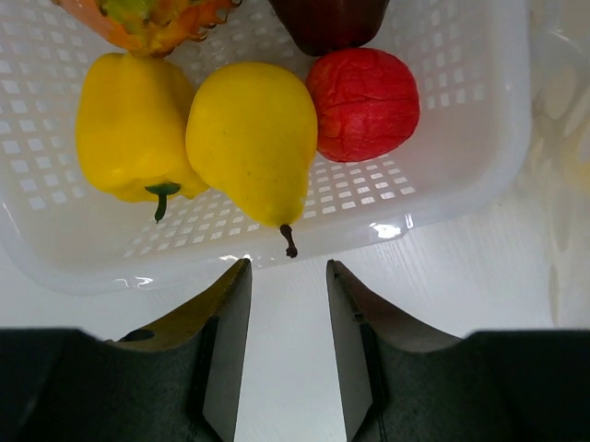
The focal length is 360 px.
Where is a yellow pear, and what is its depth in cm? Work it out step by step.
Pixel: (250, 138)
Edge pixels: (185, 143), (310, 166)
Size in the image = sqrt((310 - 185)**2 + (166 - 143)**2) = 127 px
True size ~ 6.9 cm
Distance = focal length * true size / size in the image = 360 * 6.9 / 127 = 19.6 cm
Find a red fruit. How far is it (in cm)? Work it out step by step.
Pixel: (368, 103)
Edge pixels: (355, 47), (375, 157)
Size in the image = sqrt((375 - 355)**2 + (157 - 47)**2) = 112 px
True size ~ 6.1 cm
Distance = focal length * true size / size in the image = 360 * 6.1 / 112 = 19.6 cm
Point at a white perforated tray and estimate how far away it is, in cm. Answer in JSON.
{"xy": [452, 184], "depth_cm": 17.3}
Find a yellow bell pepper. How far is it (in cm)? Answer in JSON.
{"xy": [130, 129], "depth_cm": 19.4}
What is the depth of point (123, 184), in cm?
20.7
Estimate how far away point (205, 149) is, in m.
0.189
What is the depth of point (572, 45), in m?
0.242
